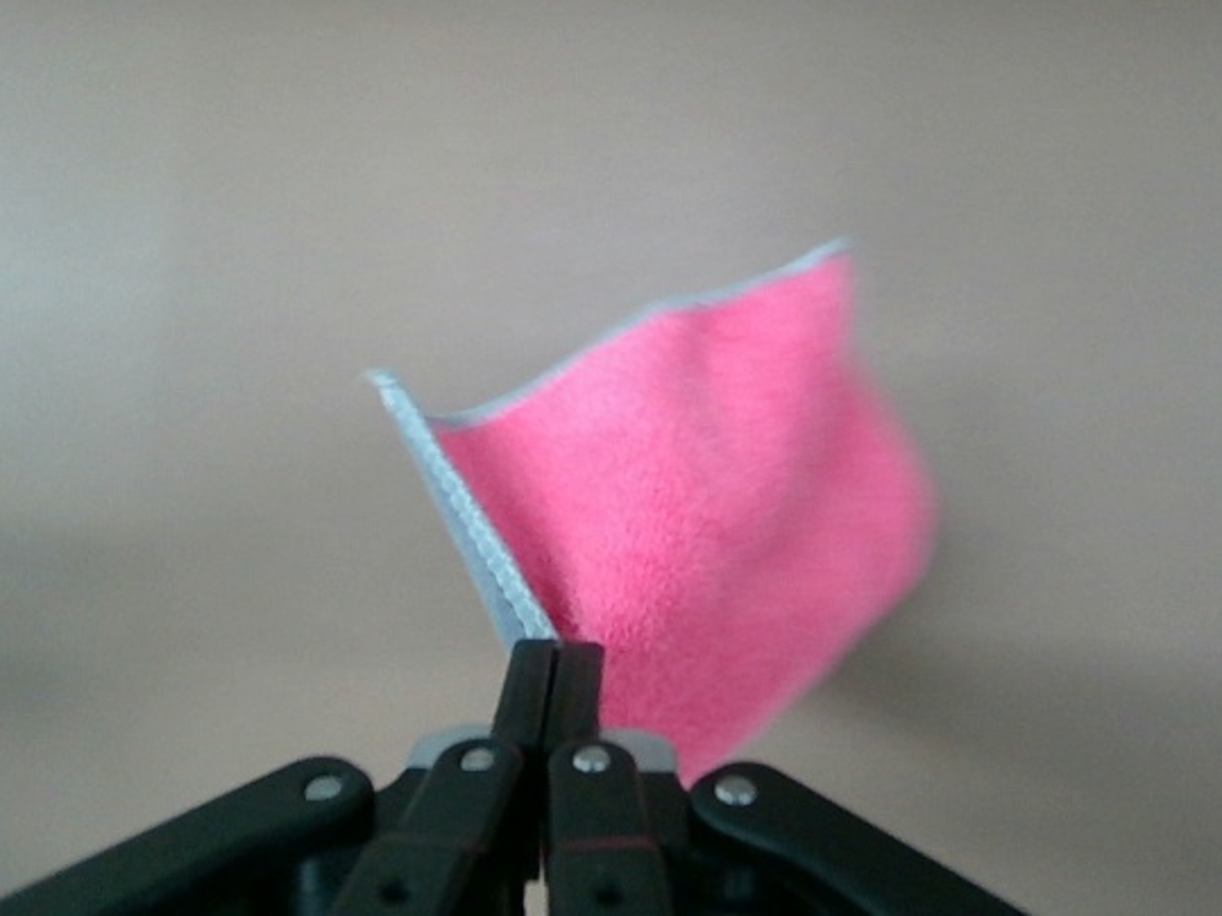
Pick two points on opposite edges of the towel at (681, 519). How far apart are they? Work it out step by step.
Actual size ≈ 11.4 cm
Endpoints: (615, 331), (756, 731)
Size in the image = sqrt((756 - 615)^2 + (731 - 331)^2) = 424 px
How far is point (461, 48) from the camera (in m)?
0.546
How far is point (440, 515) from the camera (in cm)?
52.5
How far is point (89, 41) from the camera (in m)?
0.613
